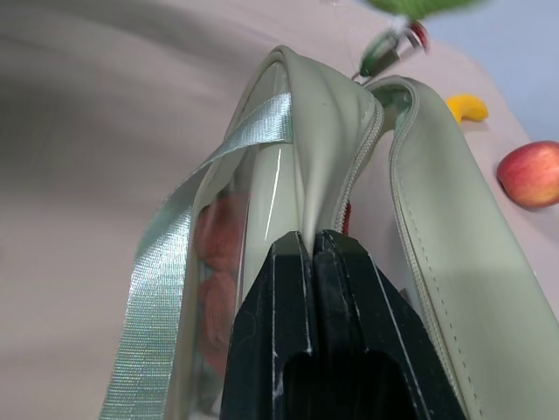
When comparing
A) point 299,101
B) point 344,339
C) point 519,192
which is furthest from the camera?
point 519,192

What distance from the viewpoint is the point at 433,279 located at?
98mm

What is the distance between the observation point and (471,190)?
0.107 metres

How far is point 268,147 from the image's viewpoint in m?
0.116

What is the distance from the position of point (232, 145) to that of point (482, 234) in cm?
8.7

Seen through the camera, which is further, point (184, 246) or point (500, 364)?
point (184, 246)

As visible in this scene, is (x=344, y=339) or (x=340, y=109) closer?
(x=344, y=339)

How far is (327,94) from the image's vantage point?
119 mm

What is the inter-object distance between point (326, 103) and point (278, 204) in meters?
0.039

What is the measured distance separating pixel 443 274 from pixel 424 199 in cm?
2.6

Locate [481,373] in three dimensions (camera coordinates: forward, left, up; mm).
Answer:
(83, -51, -41)

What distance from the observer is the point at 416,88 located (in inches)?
5.17

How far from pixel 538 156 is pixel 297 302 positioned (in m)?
0.437

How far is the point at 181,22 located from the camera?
1.136 ft

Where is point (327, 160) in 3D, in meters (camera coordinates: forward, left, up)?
(0.105, -0.016, 0.015)

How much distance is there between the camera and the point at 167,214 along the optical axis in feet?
0.467

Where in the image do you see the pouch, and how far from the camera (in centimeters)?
(323, 132), 10.9 centimeters

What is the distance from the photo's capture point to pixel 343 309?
0.211 feet
